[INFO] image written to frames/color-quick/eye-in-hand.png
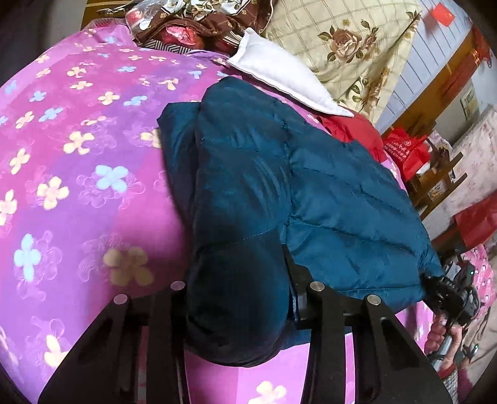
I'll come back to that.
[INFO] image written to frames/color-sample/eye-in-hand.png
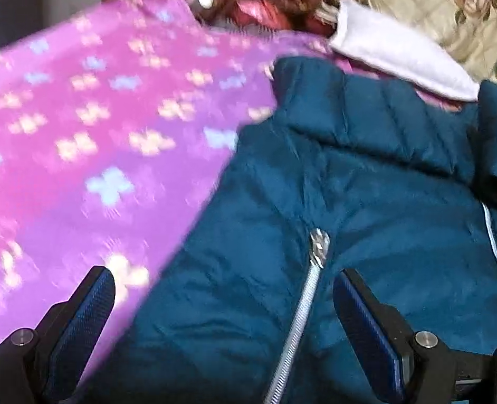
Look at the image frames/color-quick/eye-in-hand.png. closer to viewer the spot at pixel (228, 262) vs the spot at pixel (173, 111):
the spot at pixel (228, 262)
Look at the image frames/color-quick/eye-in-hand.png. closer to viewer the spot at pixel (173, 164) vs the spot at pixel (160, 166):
the spot at pixel (173, 164)
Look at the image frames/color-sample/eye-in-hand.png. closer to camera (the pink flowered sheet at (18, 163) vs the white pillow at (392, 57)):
the pink flowered sheet
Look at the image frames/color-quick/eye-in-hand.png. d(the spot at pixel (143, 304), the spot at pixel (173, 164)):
5.1 inches
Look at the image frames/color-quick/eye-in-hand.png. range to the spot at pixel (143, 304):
2.6 inches
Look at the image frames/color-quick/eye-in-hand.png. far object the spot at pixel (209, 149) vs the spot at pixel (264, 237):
the spot at pixel (209, 149)
